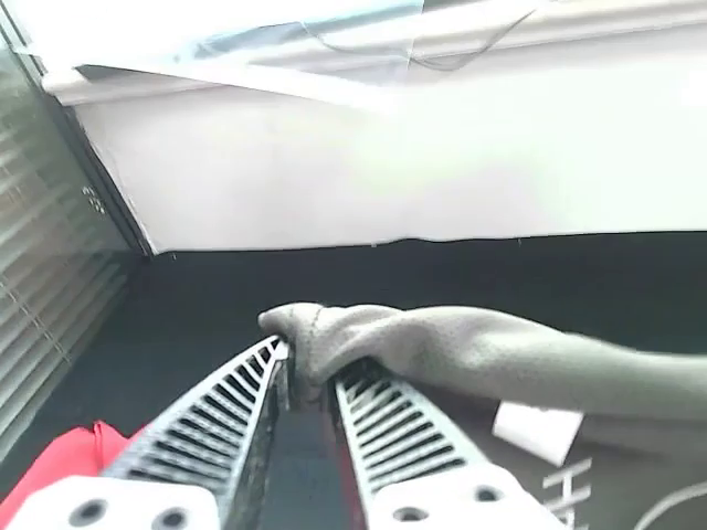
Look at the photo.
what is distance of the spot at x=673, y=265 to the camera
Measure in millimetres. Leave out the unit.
592
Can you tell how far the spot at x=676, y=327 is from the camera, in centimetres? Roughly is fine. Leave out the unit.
52
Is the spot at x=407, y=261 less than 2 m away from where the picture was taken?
Yes
